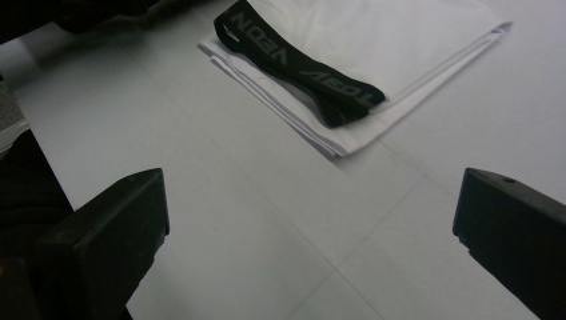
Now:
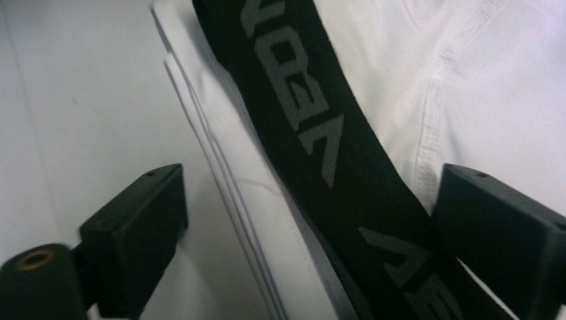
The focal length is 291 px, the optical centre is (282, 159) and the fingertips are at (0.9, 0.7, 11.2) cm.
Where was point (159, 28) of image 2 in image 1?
[205, 49]
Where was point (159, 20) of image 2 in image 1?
[204, 46]
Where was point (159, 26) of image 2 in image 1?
[204, 48]
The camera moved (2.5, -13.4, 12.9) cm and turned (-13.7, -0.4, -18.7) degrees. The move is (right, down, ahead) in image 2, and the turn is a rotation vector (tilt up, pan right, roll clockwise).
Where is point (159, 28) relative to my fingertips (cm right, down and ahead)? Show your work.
Match in image 1: (205, 49)
Lens distortion: small
Without the rotation = (205, 49) rotated by (13.7, 0.4, 18.7) degrees = (254, -62)
Shift in x = 254 - 159 = 95 px
Pixels from centre = 254 - 282 = -28 px
Depth = (focal length * move right - pixels from centre * move ahead) / shift = (291 * 2.5 - (-28) * 12.9) / 95 = (727.5 - (-361.2)) / 95 = 1088.7 / 95 = 11.5 cm
Right of the camera = (x - centre x) * depth / focal length = (159 - 282) * 11.5 / 291 = -4.9 cm
Down from the camera = (y - centre y) * depth / focal length = (28 - 159) * 11.5 / 291 = -5.2 cm
Offset = (right, down, depth) - fingertips = (-4.9, -5.2, 11.5) - (0.9, 0.7, 11.2) = (-5.8, -5.9, 0.3) cm
Between the fingers? no
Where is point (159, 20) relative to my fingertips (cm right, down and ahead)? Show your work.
Match in image 1: (204, 46)
Lens distortion: small
Without the rotation = (204, 46) rotated by (13.7, 0.4, 18.7) degrees = (253, -66)
Shift in x = 253 - 159 = 94 px
Pixels from centre = 253 - 282 = -29 px
Depth = (focal length * move right - pixels from centre * move ahead) / shift = (291 * 2.5 - (-29) * 12.9) / 94 = (727.5 - (-374.1)) / 94 = 1101.6 / 94 = 11.7 cm
Right of the camera = (x - centre x) * depth / focal length = (159 - 282) * 11.7 / 291 = -4.9 cm
Down from the camera = (y - centre y) * depth / focal length = (20 - 159) * 11.7 / 291 = -5.6 cm
Offset = (right, down, depth) - fingertips = (-4.9, -5.6, 11.7) - (0.9, 0.7, 11.2) = (-5.8, -6.3, 0.5) cm
Between the fingers? no
